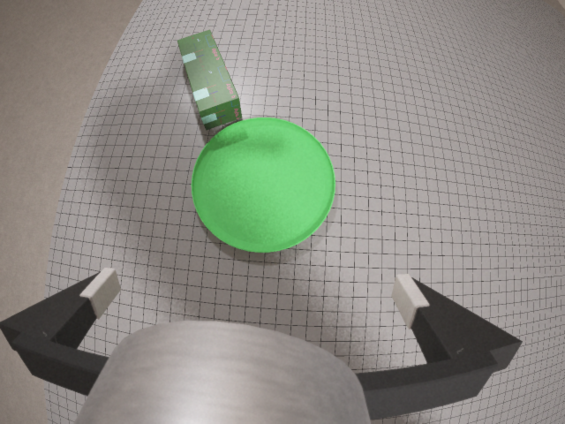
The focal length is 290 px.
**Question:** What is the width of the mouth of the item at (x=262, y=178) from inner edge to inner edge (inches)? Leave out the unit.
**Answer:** 5.3

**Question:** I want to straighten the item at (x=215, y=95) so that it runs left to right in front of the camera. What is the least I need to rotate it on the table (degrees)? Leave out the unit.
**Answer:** 68

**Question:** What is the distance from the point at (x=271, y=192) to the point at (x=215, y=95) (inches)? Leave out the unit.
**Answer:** 4.3

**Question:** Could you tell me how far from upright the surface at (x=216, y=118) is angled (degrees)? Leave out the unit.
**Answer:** 0

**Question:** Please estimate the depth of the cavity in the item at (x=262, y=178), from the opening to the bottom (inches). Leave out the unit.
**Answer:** 0.3

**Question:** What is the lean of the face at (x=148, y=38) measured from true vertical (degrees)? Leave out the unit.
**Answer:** 90

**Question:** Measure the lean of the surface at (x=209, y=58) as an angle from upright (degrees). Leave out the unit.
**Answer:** 90

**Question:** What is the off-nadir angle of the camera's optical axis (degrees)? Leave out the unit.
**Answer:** 15

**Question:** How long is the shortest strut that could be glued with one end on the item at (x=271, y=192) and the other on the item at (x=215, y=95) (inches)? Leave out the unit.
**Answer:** 0.4

